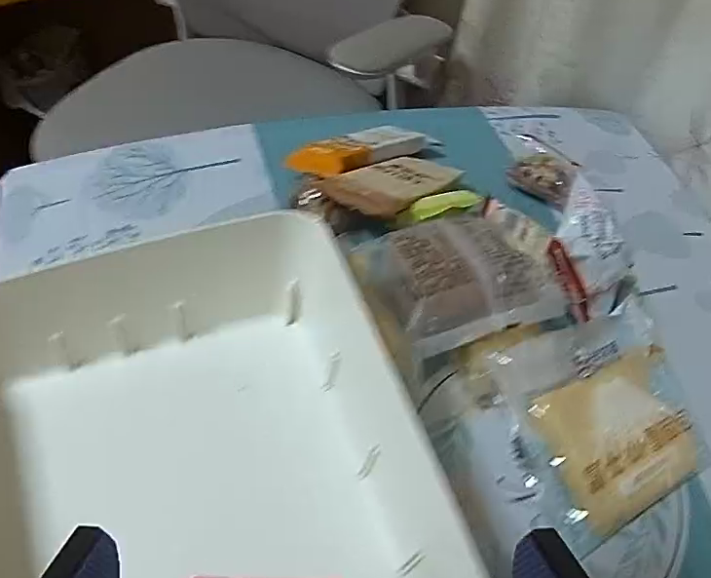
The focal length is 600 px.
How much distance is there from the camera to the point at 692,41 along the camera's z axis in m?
0.531

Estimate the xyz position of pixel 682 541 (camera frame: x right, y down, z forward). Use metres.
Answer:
(0.218, 0.154, 0.325)

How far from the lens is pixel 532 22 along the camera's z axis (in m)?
0.655

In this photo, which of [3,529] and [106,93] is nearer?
[3,529]

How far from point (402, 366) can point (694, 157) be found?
0.444 meters

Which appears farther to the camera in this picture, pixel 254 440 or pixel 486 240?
pixel 486 240

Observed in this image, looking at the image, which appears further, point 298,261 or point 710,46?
point 710,46

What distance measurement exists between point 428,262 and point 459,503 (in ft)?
0.472

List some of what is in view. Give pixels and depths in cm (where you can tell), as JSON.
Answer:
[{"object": "pale yellow packet", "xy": [616, 445], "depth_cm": 33.2}, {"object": "clear-wrapped packet", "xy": [460, 275]}]

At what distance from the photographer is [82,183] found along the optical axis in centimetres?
46.1

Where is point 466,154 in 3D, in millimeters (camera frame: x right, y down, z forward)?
(101, -124, 537)

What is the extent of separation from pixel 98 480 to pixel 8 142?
4.515 feet

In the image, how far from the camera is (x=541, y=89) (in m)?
0.649

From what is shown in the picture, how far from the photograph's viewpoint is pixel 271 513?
1.012ft

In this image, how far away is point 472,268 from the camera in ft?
1.159

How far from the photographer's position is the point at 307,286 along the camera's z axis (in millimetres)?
360

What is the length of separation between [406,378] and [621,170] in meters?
0.376

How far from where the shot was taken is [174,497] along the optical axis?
1.005 ft
